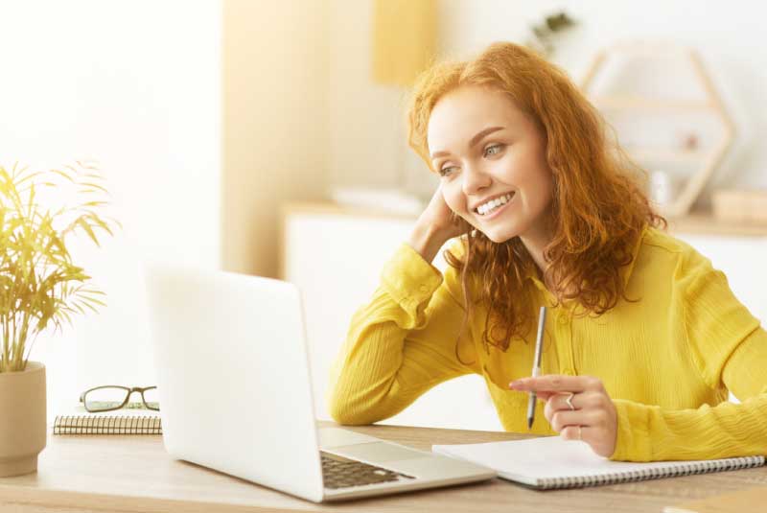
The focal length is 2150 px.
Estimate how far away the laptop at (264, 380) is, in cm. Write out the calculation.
Edge pixels: (154, 366), (492, 474)
Physical size ≈ 40.0 cm
Apparent size = √((492 - 154)² + (474 - 366)²) = 355 px
Depth = focal length · physical size / apparent size = 2150 · 40.0 / 355 = 242.3 cm
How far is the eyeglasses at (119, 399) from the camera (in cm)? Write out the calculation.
Edge pixels: (78, 400), (158, 397)
Physical size ≈ 10.4 cm
Apparent size = √((158 - 78)² + (400 - 397)²) = 80 px
Depth = focal length · physical size / apparent size = 2150 · 10.4 / 80 = 279.5 cm
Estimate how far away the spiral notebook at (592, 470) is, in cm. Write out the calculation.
Edge pixels: (434, 447), (764, 461)
Physical size ≈ 38.4 cm
Apparent size = √((764 - 434)² + (461 - 447)²) = 330 px
Depth = focal length · physical size / apparent size = 2150 · 38.4 / 330 = 250.2 cm
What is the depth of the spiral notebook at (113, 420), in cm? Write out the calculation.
Edge pixels: (52, 422), (161, 421)
Physical size ≈ 13.6 cm
Apparent size = √((161 - 52)² + (422 - 421)²) = 109 px
Depth = focal length · physical size / apparent size = 2150 · 13.6 / 109 = 268.3 cm
